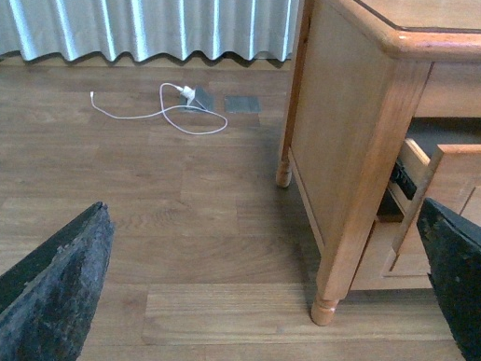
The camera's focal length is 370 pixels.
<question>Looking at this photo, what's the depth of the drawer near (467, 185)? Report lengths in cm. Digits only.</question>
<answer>34</answer>
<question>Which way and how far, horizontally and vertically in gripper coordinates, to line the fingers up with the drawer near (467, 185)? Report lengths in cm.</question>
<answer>21 right, 14 down</answer>
